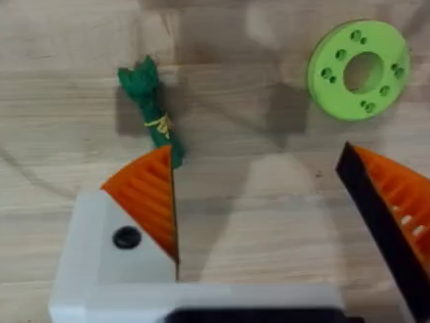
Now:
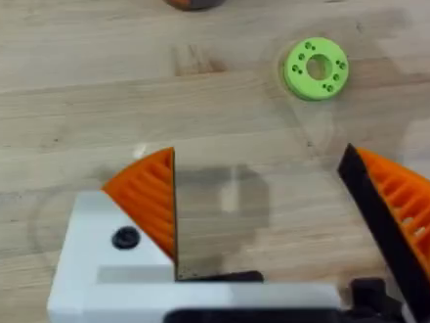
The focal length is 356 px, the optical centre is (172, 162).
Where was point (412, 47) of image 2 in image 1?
out of view
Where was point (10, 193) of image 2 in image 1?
out of view
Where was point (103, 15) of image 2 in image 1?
out of view
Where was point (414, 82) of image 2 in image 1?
out of view
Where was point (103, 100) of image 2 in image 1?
[23, 98]
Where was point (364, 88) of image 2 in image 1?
[418, 101]
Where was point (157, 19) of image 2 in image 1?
out of view
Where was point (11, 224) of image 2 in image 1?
out of view
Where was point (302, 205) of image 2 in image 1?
[291, 246]
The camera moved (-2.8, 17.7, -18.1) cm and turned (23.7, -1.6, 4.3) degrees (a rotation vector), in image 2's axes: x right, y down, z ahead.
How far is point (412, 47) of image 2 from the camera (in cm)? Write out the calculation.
In image 1: out of view, so can't triangulate
Estimated depth ≈ 53.5 cm
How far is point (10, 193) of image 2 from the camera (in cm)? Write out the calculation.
In image 1: out of view, so can't triangulate
Estimated depth ≈ 49.1 cm
